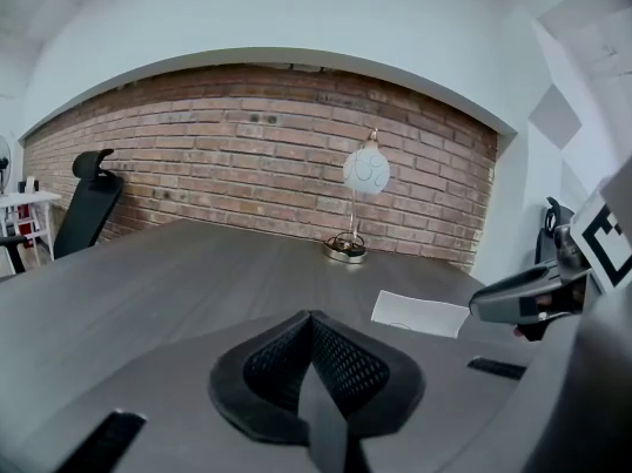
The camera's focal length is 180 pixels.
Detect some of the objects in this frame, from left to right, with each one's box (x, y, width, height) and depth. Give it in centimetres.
1. white table lamp: [324, 129, 66, 134]; 42.8 cm
2. white paper sheet: [371, 291, 98, 47]; 24.2 cm

